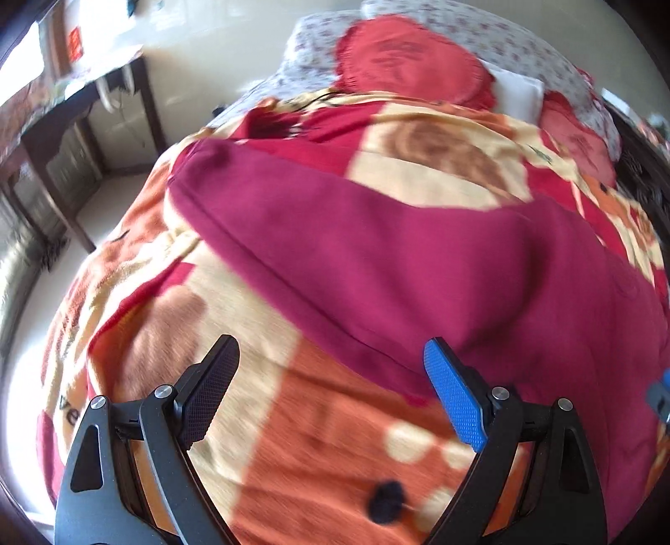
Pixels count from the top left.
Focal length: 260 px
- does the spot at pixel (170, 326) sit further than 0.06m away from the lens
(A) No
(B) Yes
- B
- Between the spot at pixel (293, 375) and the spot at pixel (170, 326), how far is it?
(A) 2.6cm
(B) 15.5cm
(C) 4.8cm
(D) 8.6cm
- D
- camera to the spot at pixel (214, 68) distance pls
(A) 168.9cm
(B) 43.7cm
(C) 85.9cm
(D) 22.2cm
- C
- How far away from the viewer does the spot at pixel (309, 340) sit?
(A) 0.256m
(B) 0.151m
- B
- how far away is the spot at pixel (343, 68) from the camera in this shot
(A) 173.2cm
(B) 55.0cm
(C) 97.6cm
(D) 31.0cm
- B
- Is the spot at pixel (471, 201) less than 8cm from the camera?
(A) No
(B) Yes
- A
